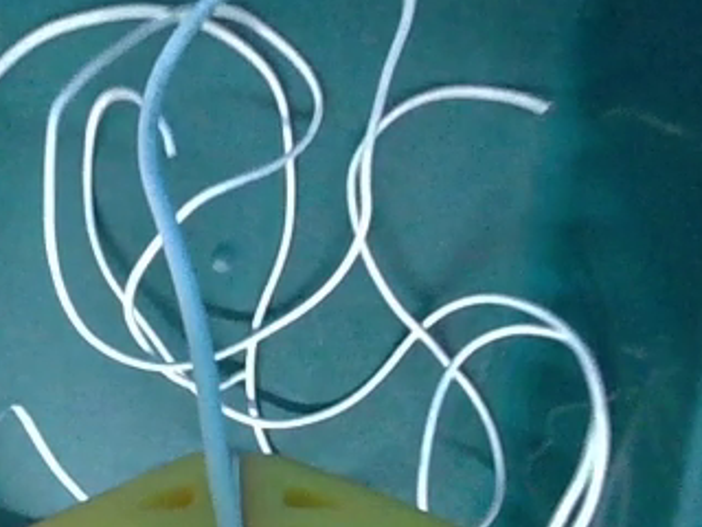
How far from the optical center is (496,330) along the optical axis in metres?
0.18

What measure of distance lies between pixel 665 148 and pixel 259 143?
0.08m

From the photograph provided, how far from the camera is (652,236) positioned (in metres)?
0.16

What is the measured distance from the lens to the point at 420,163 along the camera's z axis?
0.20 metres

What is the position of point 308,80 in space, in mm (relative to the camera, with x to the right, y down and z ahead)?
(-10, -42, 193)

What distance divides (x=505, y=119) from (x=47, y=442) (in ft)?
0.42

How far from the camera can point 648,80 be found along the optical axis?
0.555ft

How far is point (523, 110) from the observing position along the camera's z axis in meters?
0.20

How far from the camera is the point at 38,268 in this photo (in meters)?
0.19

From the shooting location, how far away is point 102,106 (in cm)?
18.8

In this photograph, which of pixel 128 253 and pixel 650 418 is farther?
pixel 128 253

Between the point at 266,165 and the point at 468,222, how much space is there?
0.05 m

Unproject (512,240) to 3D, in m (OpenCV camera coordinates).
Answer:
(0.035, -0.006, 0.198)

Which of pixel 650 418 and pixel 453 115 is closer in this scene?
pixel 650 418

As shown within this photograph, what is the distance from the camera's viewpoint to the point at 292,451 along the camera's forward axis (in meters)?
0.20

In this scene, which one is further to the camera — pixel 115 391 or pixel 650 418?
pixel 115 391

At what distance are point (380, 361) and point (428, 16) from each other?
3.08 inches

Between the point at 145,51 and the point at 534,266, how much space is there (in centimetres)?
9.9

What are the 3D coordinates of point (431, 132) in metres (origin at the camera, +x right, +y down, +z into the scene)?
(0.018, -0.030, 0.196)

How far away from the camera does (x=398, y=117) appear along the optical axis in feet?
0.64

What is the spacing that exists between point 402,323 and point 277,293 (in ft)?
0.09
